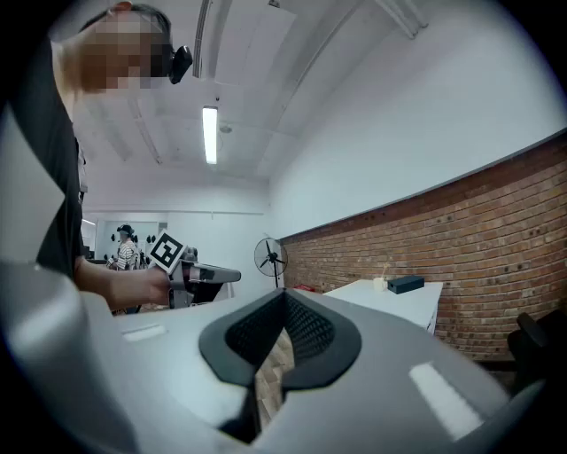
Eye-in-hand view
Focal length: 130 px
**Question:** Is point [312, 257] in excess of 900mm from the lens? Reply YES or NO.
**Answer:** YES

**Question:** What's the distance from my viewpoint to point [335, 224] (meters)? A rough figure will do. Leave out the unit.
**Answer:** 1.63

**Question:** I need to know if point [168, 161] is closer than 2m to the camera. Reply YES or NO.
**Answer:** NO

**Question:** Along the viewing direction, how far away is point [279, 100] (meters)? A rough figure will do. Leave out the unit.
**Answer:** 1.49

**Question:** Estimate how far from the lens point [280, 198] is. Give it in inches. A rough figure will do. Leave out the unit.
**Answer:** 113

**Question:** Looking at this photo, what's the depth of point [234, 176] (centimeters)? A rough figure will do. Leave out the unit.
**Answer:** 327

